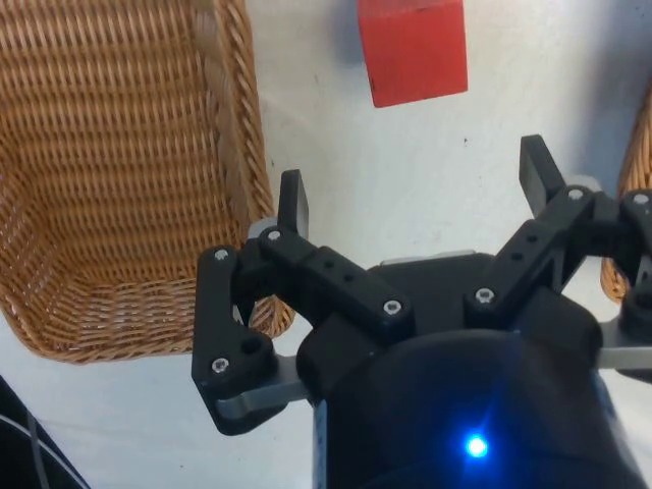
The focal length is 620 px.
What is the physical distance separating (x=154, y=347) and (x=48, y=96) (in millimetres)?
186

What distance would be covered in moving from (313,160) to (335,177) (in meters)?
0.021

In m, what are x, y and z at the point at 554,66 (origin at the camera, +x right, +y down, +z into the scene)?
(0.132, -0.109, 0.362)

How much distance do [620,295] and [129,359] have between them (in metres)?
0.343

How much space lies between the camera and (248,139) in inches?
12.85

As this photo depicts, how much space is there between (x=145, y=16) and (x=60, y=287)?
0.716ft

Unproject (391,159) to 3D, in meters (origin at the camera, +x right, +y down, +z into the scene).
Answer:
(0.042, -0.063, 0.408)

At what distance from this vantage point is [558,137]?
0.397 metres

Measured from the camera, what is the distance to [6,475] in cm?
82.3

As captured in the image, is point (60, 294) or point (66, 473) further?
point (66, 473)

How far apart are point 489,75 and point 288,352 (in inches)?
11.95

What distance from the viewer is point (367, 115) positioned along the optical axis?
1.262ft

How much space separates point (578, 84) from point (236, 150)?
0.675 ft

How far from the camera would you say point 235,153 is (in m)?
0.358

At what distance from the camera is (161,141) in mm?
380

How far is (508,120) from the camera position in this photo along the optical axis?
1.273 feet

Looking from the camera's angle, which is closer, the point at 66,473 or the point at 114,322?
the point at 114,322

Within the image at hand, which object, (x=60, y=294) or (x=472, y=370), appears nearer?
(x=472, y=370)

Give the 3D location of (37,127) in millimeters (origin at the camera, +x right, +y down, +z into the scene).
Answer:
(-174, -76, 374)

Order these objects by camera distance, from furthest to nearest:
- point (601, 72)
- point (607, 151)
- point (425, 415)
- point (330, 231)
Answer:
1. point (330, 231)
2. point (607, 151)
3. point (601, 72)
4. point (425, 415)

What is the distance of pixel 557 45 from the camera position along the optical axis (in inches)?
13.90

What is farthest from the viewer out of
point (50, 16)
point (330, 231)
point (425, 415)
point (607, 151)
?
point (330, 231)

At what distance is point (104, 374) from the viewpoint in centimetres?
58.6
